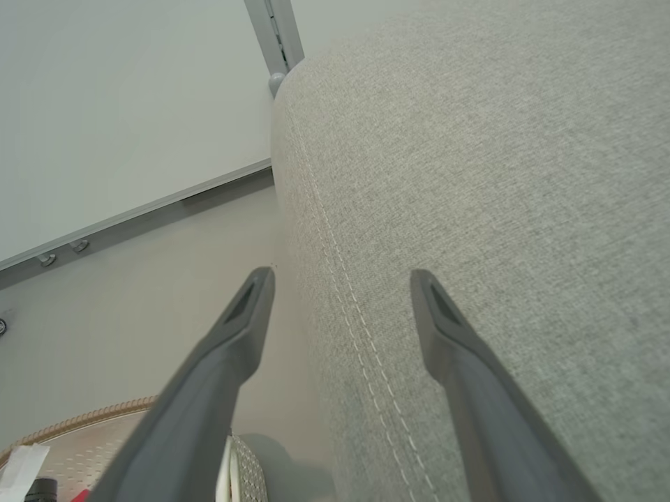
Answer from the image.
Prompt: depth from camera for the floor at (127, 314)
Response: ~64.2 centimetres.

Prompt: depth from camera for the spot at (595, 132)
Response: ~15.0 centimetres.

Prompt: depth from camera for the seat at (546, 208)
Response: ~13.5 centimetres.

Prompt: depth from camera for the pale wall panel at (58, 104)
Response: ~57.5 centimetres.

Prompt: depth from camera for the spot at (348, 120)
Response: ~23.3 centimetres.

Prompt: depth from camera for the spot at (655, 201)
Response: ~12.2 centimetres.

